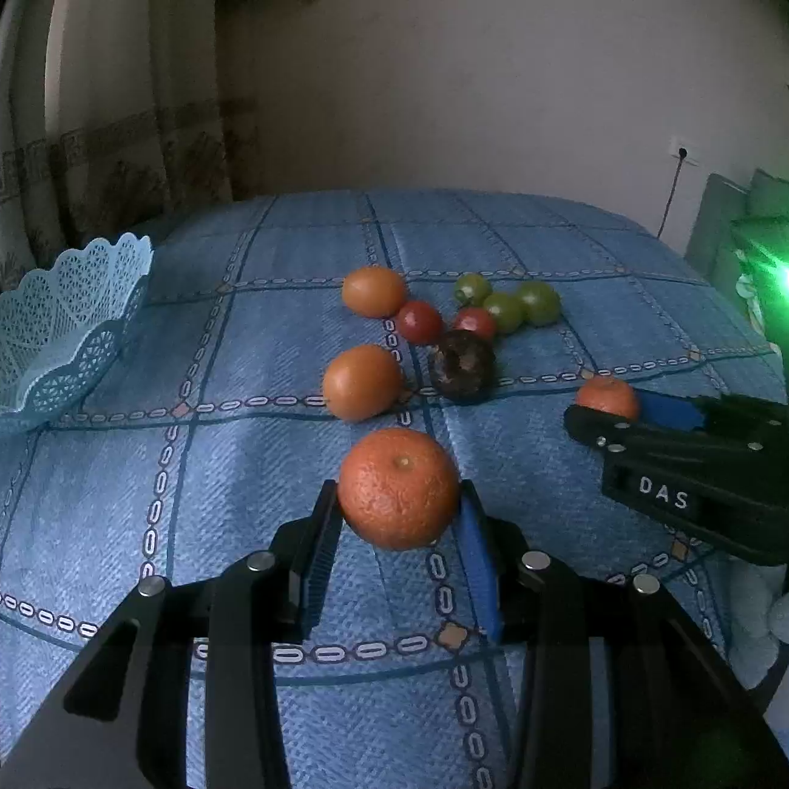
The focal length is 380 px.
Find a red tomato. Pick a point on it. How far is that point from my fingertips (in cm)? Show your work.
Where the fingertips would meet: pixel (396, 503), depth ≈ 13.1 cm
Red tomato: pixel (417, 321), depth ≈ 21.4 cm
Ahead = object depth − fingertip depth = 21.4 − 13.1 = 8.3 cm
Right of the fingertips ≈ 1.2 cm
Down from the fingertips ≈ -8.3 cm
Total distance = √(ahead² + right² + down²) = √(8.3² + 1.2² + (-8.3)²) = 11.8 cm
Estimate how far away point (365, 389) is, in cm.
17.3
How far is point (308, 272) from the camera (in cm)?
27.2
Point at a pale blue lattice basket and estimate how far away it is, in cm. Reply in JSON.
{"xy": [90, 300], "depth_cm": 23.9}
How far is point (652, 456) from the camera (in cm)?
10.6
